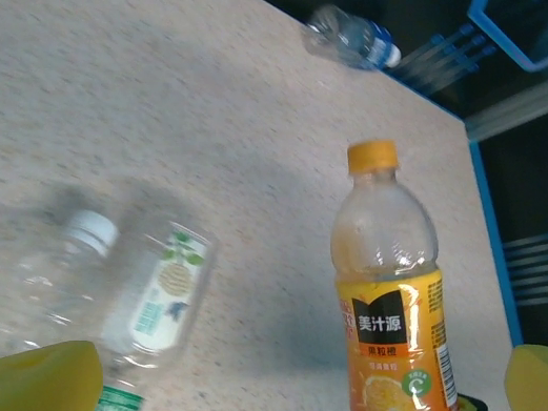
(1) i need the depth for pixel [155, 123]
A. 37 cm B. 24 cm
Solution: A. 37 cm
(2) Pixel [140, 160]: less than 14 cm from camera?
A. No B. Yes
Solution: A. No
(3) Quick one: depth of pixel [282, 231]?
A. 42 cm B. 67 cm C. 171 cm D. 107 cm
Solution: A. 42 cm
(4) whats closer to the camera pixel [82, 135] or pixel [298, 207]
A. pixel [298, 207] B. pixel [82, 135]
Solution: B. pixel [82, 135]
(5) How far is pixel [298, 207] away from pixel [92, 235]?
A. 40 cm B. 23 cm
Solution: B. 23 cm
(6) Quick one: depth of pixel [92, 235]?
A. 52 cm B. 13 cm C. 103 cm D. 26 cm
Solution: D. 26 cm
